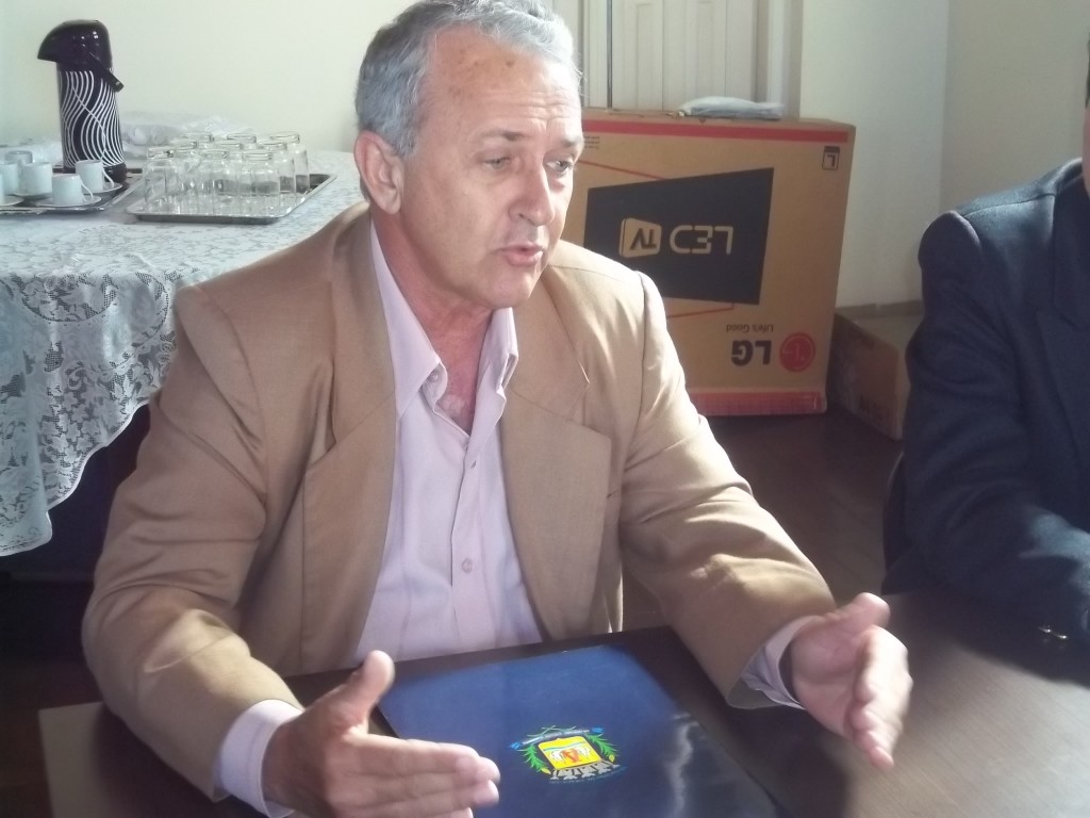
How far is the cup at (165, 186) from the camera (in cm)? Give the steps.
Edges: (160, 154), (161, 214)
True span ≈ 11.1 cm
Span in the image = √((161 - 160)² + (214 - 154)²) = 60 px
Focal length ≈ 1950 px
Depth = focal length × true span / span in the image = 1950 × 11.1 / 60 = 360.8 cm
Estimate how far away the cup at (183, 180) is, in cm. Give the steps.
Edges: (183, 147), (183, 214)
True span ≈ 12.6 cm
Span in the image = 214 - 147 = 67 px
Depth = focal length × true span / span in the image = 1950 × 12.6 / 67 = 366.7 cm
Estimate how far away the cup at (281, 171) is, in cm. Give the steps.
Edges: (269, 140), (287, 213)
True span ≈ 14.1 cm
Span in the image = √((287 - 269)² + (213 - 140)²) = 75 px
Depth = focal length × true span / span in the image = 1950 × 14.1 / 75 = 366.6 cm
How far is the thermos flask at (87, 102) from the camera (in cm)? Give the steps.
Edges: (75, 20), (113, 182)
True span ≈ 33.1 cm
Span in the image = √((113 - 75)² + (182 - 20)²) = 166 px
Depth = focal length × true span / span in the image = 1950 × 33.1 / 166 = 388.8 cm
